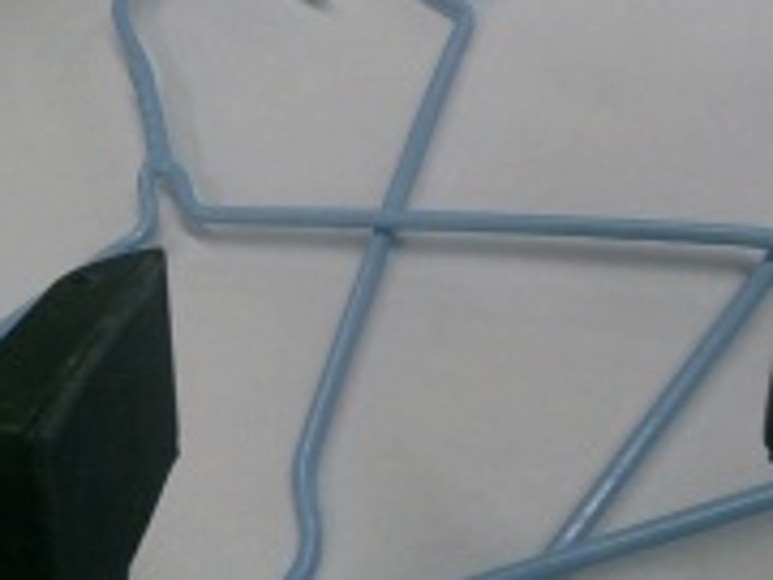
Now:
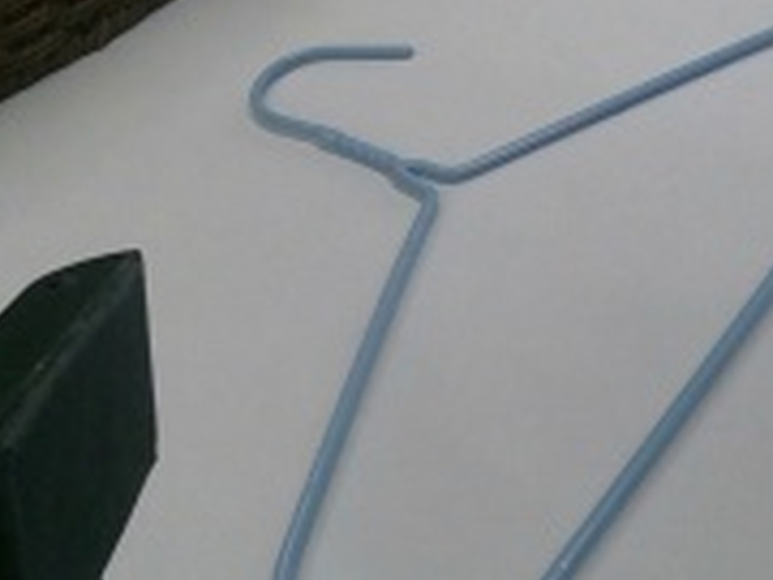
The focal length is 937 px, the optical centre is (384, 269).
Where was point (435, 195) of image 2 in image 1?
[470, 12]
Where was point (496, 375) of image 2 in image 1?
[545, 233]
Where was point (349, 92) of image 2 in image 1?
out of view
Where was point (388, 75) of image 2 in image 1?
out of view
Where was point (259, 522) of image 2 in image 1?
[275, 402]
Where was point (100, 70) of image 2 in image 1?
out of view
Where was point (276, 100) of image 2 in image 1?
out of view
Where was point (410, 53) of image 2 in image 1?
out of view
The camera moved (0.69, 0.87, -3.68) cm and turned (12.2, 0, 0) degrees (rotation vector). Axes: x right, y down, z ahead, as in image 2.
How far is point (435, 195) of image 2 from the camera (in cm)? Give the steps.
Match in image 1: (470, 12)
Lens distortion: small
Without the rotation = (470, 12) rotated by (-12.2, 0, 0) degrees = (467, 218)
Parallax in x = 467 - 435 = 32 px
Pixels from centre = 467 - 384 = 83 px
Depth = (focal length * move right - pixels from centre * move ahead) / parallax = (937 * 0.69 - 83 * (-3.68)) / 32 = (646.53 - (-305.44)) / 32 = 951.97 / 32 = 29.7 cm
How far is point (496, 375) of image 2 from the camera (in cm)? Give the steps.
Match in image 1: (545, 233)
Lens distortion: small
Without the rotation = (545, 233) rotated by (-12.2, 0, 0) degrees = (547, 434)
Parallax in y = 434 - 375 = 59 px
Pixels from centre = 434 - 269 = 165 px
Depth = (focal length * move down - pixels from centre * move ahead) / parallax = (937 * 0.87 - 165 * (-3.68)) / 59 = (815.19 - (-607.2)) / 59 = 1422.39 / 59 = 24.1 cm
